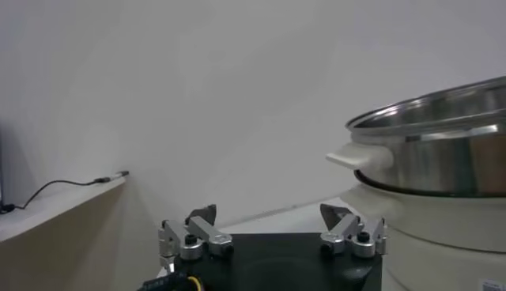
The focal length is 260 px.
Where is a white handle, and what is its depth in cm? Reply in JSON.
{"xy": [360, 156], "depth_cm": 28.7}
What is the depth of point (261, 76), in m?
0.651
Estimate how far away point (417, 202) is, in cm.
26.3
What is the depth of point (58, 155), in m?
0.696
